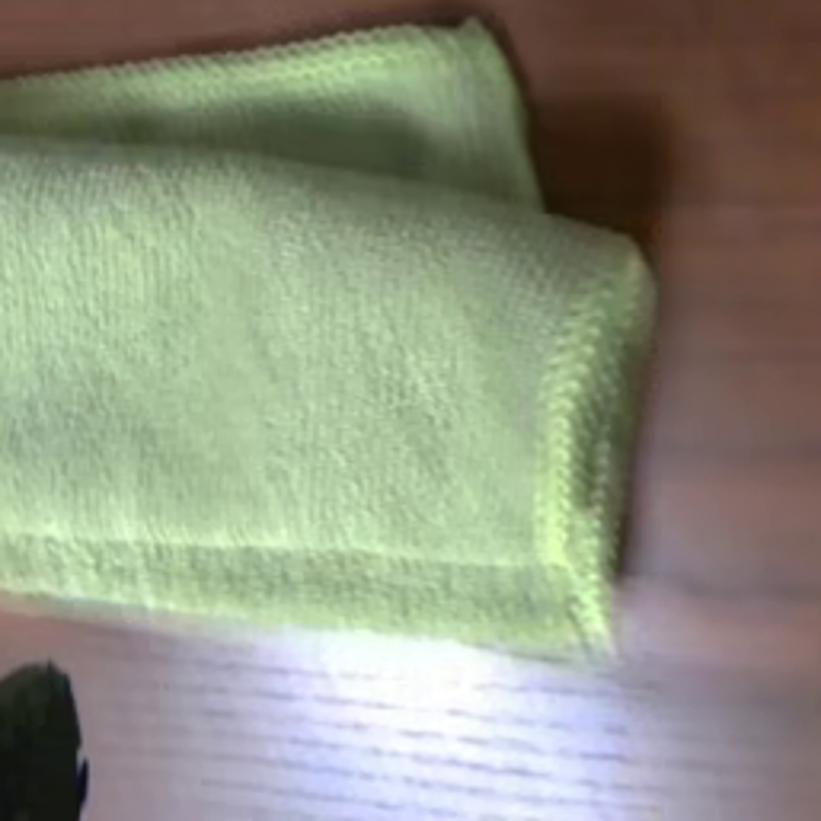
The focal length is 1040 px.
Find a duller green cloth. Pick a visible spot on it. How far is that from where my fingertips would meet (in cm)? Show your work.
Where the fingertips would meet: pixel (445, 756), depth: about 9.5 cm
Duller green cloth: pixel (154, 337), depth: about 16.6 cm
Forward = object depth - fingertip depth = 16.6 - 9.5 = 7.1 cm
Right of the fingertips: about -4.7 cm
Down from the fingertips: about -4.1 cm
Distance = sqrt(forward^2 + right^2 + down^2) = sqrt(7.1^2 + (-4.7)^2 + (-4.1)^2) = 9.5 cm
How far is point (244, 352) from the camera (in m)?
0.159
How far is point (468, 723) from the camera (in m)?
0.198
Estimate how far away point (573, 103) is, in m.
0.162
